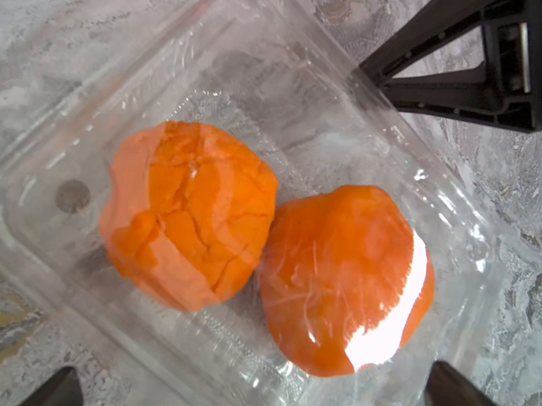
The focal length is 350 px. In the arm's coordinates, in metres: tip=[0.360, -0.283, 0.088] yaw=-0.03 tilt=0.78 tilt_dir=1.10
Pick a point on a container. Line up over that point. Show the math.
Container: at (240, 64)
Going straight down, the gripper lands at: (191, 331)
Error right in the image ≈ 0.024 m
Error up in the image ≈ 0.135 m
Image right, in the arm's axes = (cos(yaw), sin(yaw)) = (cos(-0.03), sin(-0.03)) = (1.000, -0.030)
Image up, in the arm's axes = (-sin(yaw), cos(yaw)) = (0.030, 1.000)
Move = error right × image right + error up × image up = 0.024 × (1.000, -0.030) + 0.135 × (0.030, 1.000) = (0.028, 0.134) m
Goal = tip + move = (0.360, -0.283) + (0.028, 0.134) = (0.388, -0.149) m
Length of the move = √(0.028² + 0.134²) = 0.137 m
Already lined up (within 0.02 m)? 0.137 ≥ 0.02, so no
